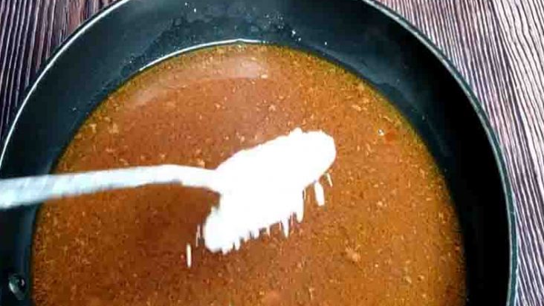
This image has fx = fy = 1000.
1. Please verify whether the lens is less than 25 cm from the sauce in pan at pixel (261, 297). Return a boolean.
false
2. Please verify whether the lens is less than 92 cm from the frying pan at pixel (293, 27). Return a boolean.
true
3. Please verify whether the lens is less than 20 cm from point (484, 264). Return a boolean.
false
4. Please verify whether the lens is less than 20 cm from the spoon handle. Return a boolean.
false
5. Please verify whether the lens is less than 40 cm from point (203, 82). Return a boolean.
false
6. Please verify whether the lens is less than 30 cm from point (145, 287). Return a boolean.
false
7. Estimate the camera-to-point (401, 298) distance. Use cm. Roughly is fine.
about 47 cm
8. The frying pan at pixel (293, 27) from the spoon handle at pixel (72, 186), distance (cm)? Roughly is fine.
about 16 cm
